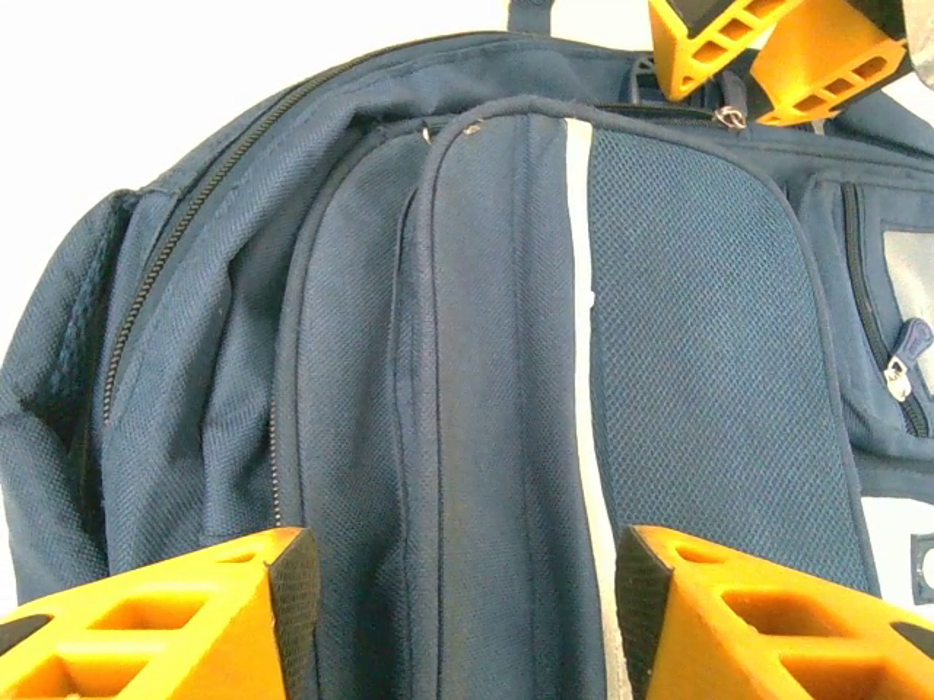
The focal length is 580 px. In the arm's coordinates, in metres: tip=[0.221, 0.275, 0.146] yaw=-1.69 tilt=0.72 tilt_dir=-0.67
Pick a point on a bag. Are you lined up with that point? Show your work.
Bag: at (241, 327)
Going straight down, the gripper lands at: (378, 509)
Gap right in the picture ≈ -0.035 m
Gap up in the picture ≈ 0.044 m
Picture right, in the arm's axes = (cos(yaw), sin(yaw)) = (cos(-1.69), sin(-1.69)) = (-0.119, -0.993)
Picture up, in the arm's axes = (-sin(yaw), cos(yaw)) = (0.993, -0.119)
Move = gap right * picture right + gap up * picture up = -0.035 * (-0.119, -0.993) + 0.044 * (0.993, -0.119) = (0.048, 0.030) m
Target = tip + move = (0.221, 0.275) + (0.048, 0.030) = (0.269, 0.305) m
Distance to move = sqrt(0.048^2 + 0.030^2) = 0.057 m
Lined up (within 0.02 m)? 0.057 >= 0.02, so no
